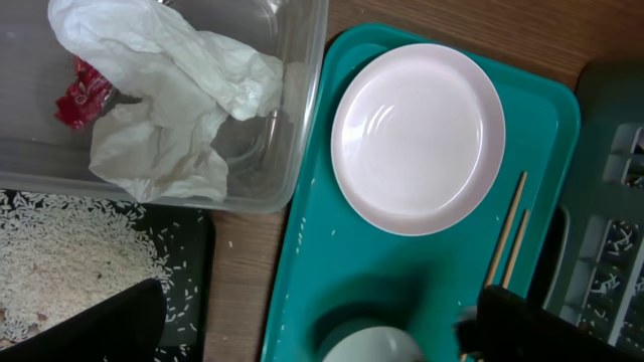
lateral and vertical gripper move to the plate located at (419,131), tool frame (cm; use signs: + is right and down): [+10, +3]
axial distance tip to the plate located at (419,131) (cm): 25
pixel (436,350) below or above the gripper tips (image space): below
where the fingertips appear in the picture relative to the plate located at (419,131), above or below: below
